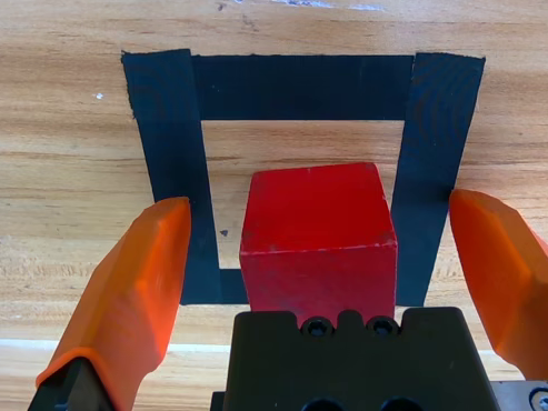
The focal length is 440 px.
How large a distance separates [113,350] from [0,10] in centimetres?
9.6

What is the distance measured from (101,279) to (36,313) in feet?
0.35

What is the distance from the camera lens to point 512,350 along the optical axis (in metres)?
0.11

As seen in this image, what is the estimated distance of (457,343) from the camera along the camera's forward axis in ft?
0.22

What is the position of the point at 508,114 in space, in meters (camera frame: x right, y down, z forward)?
(0.071, -0.027, 0.127)

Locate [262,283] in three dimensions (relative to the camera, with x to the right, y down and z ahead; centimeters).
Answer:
(-0.3, 2.1, 12.1)

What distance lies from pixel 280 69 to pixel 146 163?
55mm

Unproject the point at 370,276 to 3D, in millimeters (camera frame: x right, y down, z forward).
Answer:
(26, 19, 117)

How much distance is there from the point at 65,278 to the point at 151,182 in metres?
0.06

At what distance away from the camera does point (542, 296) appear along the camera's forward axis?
98mm

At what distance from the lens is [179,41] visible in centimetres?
12.1

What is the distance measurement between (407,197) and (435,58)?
4.8cm

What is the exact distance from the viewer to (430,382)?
6.1cm

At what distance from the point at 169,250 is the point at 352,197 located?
0.182 feet

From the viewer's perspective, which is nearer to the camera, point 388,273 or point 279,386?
point 279,386

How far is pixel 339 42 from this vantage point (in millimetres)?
118

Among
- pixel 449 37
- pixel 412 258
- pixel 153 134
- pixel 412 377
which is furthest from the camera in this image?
pixel 412 258

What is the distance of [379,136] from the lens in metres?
0.13

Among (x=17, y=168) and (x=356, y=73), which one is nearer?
(x=356, y=73)

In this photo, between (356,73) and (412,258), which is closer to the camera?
(356,73)

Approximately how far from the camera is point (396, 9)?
11.2 cm

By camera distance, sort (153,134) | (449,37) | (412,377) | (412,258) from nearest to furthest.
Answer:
(412,377), (449,37), (153,134), (412,258)

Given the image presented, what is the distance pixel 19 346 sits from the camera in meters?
0.21
